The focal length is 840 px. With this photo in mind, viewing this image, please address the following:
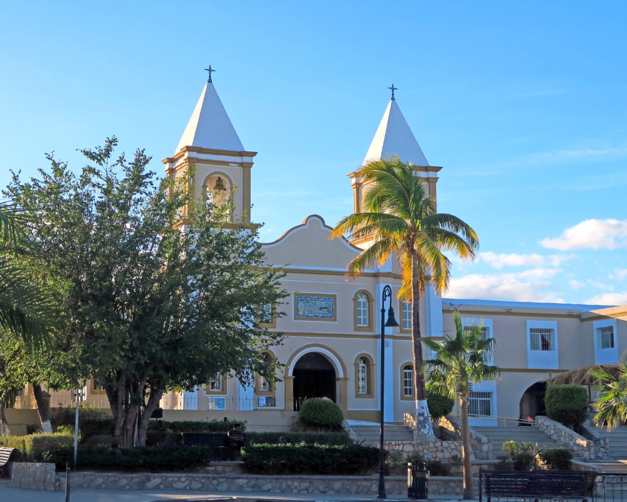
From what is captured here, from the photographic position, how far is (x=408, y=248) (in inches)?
1083

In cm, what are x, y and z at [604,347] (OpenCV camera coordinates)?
(1327, 441, 3828)

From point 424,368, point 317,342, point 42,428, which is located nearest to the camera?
point 424,368

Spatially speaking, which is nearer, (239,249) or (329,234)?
(239,249)

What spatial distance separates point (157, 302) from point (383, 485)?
24.6ft

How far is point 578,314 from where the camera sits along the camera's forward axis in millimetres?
39719

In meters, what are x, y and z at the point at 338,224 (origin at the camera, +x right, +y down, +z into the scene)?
(0.84, -0.86, 27.66)

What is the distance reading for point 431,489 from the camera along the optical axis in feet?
71.9

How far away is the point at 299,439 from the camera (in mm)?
26875

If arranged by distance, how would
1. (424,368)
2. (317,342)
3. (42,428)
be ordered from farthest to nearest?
(317,342), (42,428), (424,368)

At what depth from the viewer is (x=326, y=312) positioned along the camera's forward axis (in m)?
34.6

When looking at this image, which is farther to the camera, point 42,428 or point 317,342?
point 317,342

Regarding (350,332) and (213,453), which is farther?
(350,332)

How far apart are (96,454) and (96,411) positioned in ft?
21.1

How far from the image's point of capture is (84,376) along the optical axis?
821 inches

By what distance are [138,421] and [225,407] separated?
9008mm

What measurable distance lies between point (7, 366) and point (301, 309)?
44.7 feet

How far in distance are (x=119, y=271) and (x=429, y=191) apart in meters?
18.6

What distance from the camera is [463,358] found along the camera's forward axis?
2091cm

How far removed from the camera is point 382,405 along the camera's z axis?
2075 cm

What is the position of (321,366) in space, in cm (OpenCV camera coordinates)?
(35, 474, 3459)

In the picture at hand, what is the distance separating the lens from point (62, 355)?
20.2 meters

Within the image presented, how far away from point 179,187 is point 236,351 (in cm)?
557
